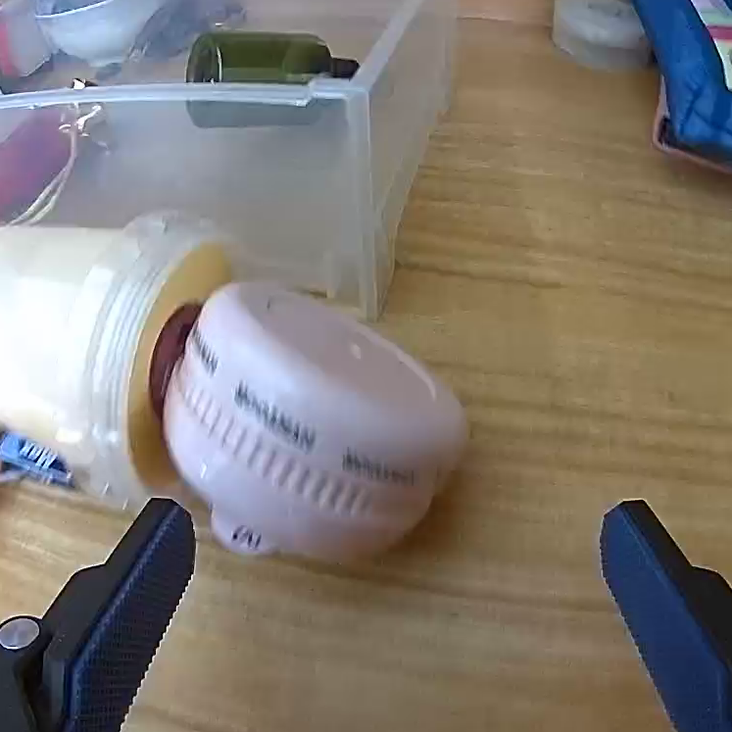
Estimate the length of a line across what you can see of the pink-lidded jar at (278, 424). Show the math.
Real size: about 5.4 cm
Edge pixels: (172, 372), (431, 501)
Size in pixels = sqrt((431 - 172)^2 + (501 - 372)^2) = 289 px
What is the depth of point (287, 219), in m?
0.169
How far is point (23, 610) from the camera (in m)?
0.125
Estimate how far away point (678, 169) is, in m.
0.246
